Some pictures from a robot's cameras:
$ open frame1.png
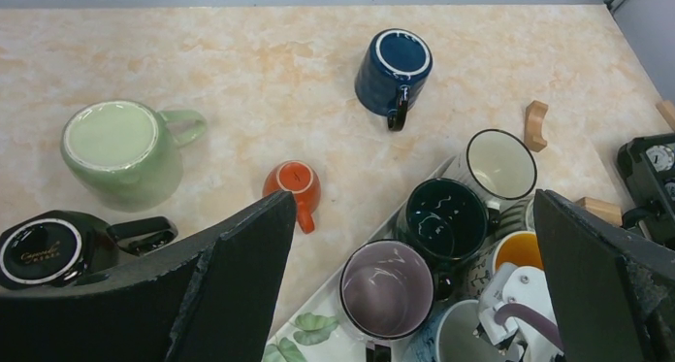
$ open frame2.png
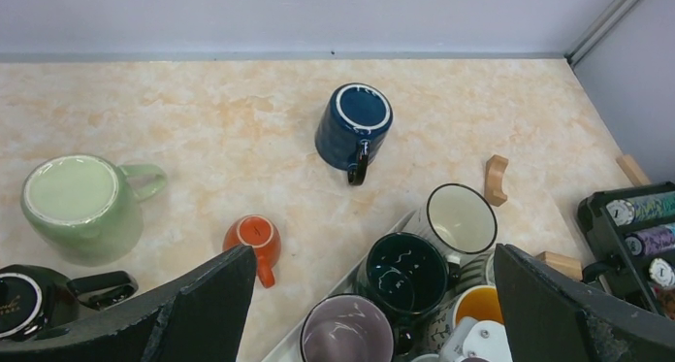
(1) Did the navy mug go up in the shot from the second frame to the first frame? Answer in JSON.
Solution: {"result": "yes"}
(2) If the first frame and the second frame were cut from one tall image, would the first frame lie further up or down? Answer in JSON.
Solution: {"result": "down"}
